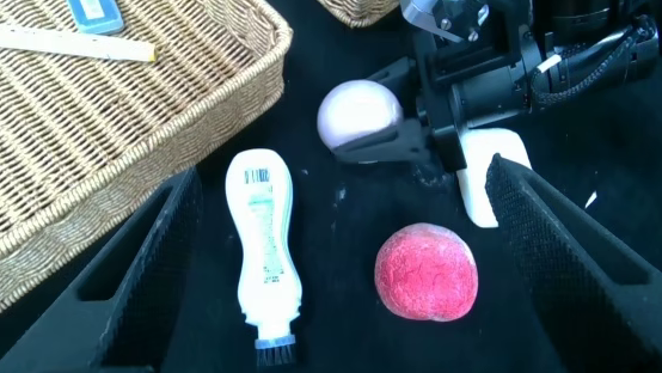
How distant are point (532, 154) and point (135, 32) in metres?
0.380

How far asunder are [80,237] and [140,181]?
0.055 metres

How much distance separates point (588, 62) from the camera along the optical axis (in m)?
0.245

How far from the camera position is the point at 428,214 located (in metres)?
0.329

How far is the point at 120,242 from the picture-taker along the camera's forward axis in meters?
0.086

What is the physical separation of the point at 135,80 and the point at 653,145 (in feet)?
1.639

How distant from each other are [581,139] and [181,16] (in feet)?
1.316

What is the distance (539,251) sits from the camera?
97 millimetres

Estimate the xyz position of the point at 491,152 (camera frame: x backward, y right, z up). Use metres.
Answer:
(-0.337, 0.137, 0.029)

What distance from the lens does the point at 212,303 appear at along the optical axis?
10.69 inches

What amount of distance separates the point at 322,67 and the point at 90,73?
0.199 meters

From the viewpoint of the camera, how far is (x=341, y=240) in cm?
30.6

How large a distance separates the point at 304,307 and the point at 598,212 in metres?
0.285

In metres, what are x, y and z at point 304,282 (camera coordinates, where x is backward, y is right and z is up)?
(-0.289, -0.021, -0.072)

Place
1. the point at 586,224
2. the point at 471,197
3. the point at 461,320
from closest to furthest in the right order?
1. the point at 586,224
2. the point at 461,320
3. the point at 471,197

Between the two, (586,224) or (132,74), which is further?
(132,74)

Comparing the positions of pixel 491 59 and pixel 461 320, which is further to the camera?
pixel 461 320

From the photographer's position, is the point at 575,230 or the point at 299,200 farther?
the point at 299,200

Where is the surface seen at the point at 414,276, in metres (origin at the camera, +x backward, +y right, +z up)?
(-0.246, 0.052, -0.057)

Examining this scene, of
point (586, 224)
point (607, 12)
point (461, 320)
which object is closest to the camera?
point (586, 224)

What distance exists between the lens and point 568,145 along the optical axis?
1.260 ft

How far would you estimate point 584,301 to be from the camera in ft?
0.265

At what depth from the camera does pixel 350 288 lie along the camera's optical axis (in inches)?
11.56
